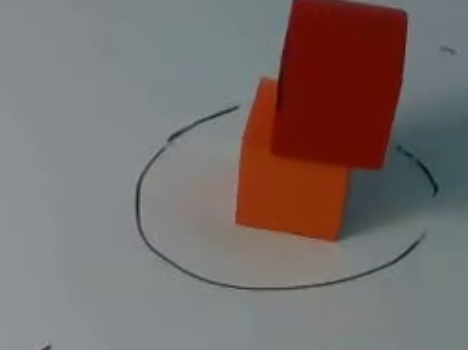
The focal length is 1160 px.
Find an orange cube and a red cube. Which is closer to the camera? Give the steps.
Orange cube: pixel (288, 195), depth ≈ 52.5 cm
Red cube: pixel (342, 53), depth ≈ 47.5 cm
Compare the depths: 47.5 < 52.5
Answer: red cube
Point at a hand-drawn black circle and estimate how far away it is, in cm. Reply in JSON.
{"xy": [342, 280], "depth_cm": 52.5}
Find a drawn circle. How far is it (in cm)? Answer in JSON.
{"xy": [186, 226], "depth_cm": 54.0}
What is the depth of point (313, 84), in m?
0.479
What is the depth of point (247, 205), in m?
0.534
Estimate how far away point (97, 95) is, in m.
0.601
